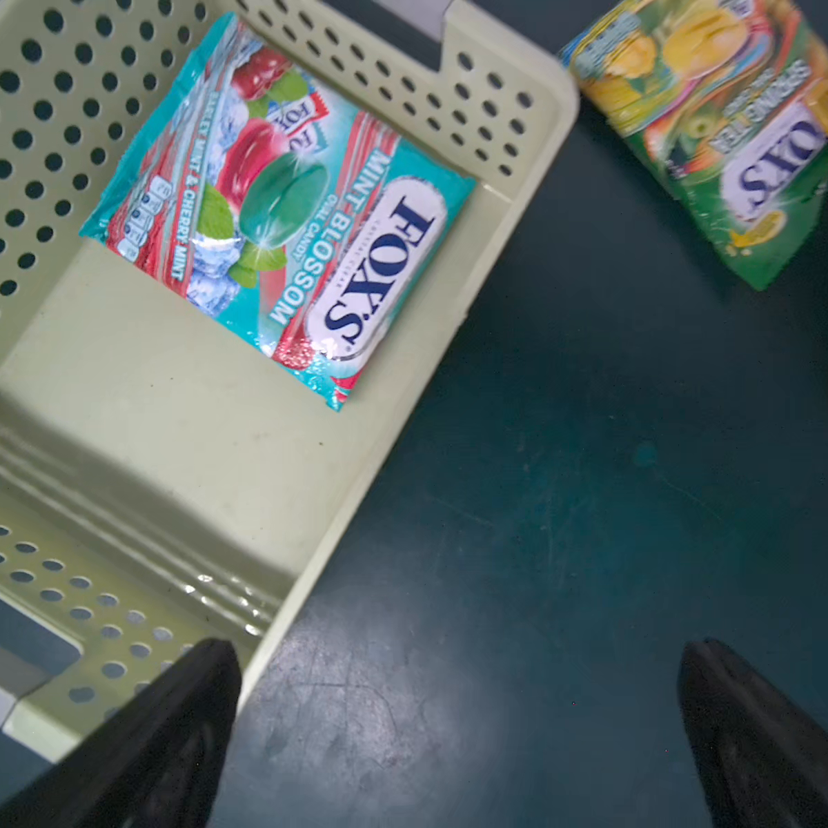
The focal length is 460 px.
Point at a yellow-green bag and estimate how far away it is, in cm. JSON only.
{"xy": [720, 143], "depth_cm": 25.6}
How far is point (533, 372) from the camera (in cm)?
26.3
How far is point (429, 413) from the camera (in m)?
0.26
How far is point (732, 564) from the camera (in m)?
0.26
